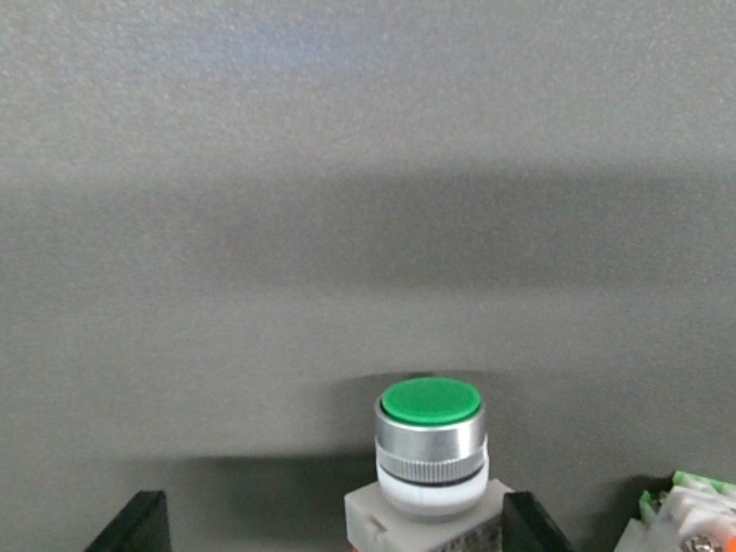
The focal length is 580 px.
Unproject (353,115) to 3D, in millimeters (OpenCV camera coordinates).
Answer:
(-3, -37, 137)

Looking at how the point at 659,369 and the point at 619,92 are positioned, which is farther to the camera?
the point at 659,369

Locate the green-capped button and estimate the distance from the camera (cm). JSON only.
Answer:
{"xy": [430, 521], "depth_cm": 13.7}

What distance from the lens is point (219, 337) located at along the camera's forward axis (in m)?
0.152

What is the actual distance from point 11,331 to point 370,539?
0.108 meters

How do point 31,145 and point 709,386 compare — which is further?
point 709,386

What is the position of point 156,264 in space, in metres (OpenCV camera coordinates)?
(-0.053, -0.003, 0.147)

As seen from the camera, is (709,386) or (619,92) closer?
(619,92)

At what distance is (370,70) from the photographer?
134 millimetres

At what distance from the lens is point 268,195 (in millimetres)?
142

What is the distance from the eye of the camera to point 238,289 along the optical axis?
0.149m

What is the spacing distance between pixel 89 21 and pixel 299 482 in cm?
12.9

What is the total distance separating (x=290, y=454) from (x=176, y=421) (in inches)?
1.31

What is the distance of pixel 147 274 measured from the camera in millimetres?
147

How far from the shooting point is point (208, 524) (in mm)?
169

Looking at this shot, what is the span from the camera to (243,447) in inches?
6.37

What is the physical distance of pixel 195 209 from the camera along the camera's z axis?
0.468 ft

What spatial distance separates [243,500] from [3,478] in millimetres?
69
